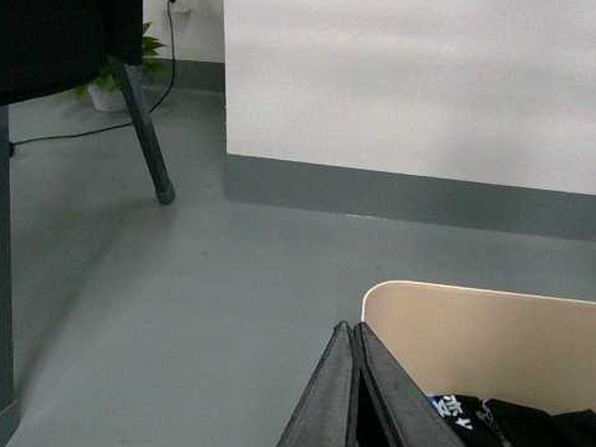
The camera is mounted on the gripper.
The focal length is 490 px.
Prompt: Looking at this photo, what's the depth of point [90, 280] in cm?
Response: It's 92.7 cm away.

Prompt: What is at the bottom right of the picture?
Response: It is a beige container with dark fabric inside.

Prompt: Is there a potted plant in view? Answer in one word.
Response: Yes

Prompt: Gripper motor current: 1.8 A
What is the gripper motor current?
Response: The gripper motor current is 1.8 A.

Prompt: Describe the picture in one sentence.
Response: A gripper points over a grey floor toward a beige container holding dark fabric, with a white wall, a black chair and a green plant in a white pot behind.

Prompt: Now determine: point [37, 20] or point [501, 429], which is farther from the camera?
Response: Point [501, 429], it's more distant.

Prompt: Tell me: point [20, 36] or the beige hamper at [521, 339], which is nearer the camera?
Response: Point [20, 36] is nearer.

